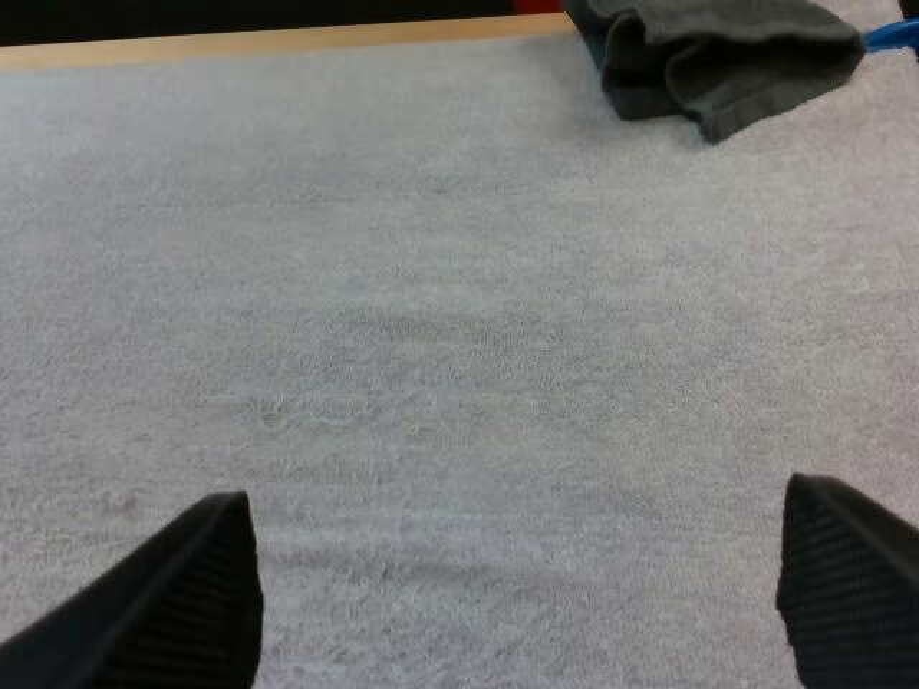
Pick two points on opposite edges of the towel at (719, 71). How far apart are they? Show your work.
Physical size ~ 16.2 cm
Endpoints: (600, 71), (852, 71)
Apparent size = 852 - 600 = 252 px
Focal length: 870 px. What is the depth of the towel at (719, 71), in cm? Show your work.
Depth = focal length * physical size / apparent size = 870 * 16.2 / 252 = 55.9 cm
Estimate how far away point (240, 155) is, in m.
0.61
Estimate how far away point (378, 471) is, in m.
0.40
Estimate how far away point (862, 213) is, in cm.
48.1
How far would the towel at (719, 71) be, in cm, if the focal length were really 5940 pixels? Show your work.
Depth = focal length * physical size / apparent size = 5940 * 16.2 / 252 = 381.9 cm
